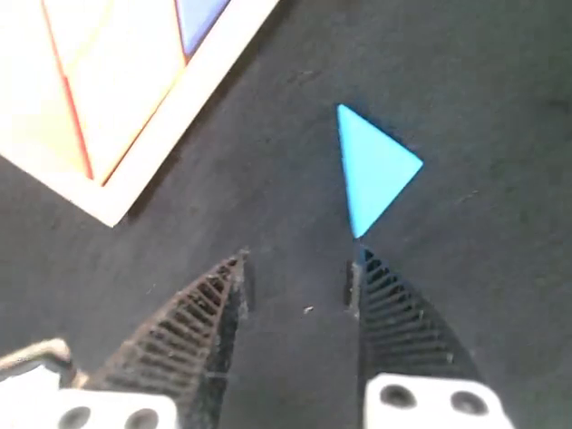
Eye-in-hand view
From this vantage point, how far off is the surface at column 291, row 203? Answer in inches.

6.1 in.

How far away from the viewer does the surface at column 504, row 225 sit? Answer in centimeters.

Its depth is about 16.7 cm.

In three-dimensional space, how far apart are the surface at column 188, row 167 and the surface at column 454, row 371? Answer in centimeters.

The distance is about 10.5 cm.

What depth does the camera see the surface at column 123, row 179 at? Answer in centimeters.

Roughly 14.3 cm.

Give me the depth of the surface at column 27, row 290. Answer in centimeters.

Roughly 16.0 cm.

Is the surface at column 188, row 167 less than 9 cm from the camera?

no

